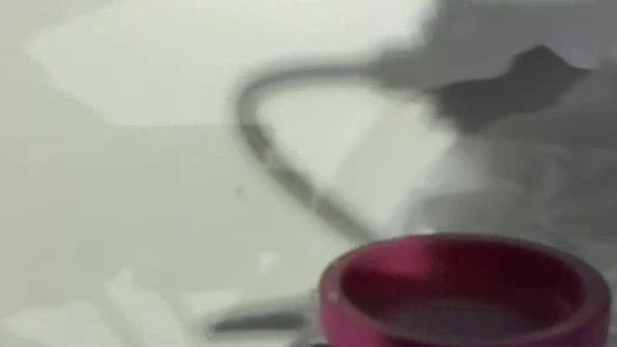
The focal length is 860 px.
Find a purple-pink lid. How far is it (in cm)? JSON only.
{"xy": [464, 312], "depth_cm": 15.9}
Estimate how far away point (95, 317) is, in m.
0.333
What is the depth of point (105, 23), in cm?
28.7
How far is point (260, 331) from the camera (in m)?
0.325
